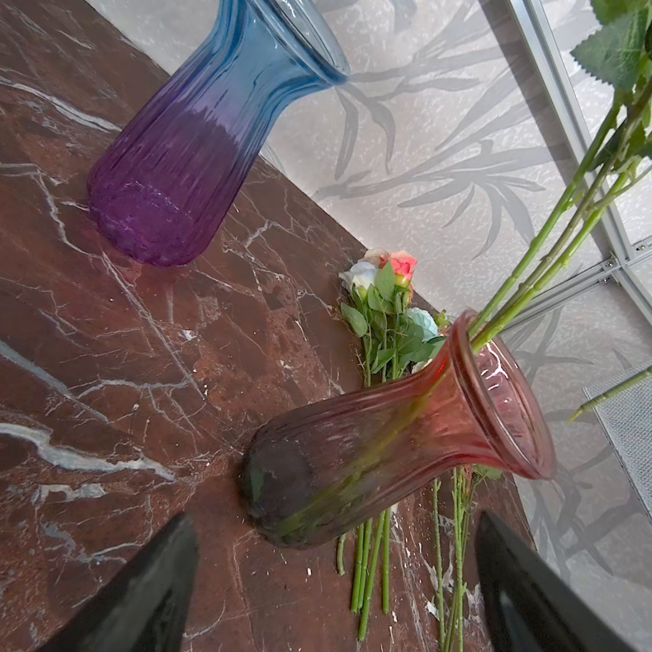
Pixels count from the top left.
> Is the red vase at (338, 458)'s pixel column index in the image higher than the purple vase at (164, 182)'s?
Yes
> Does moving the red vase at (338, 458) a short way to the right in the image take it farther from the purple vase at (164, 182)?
Yes
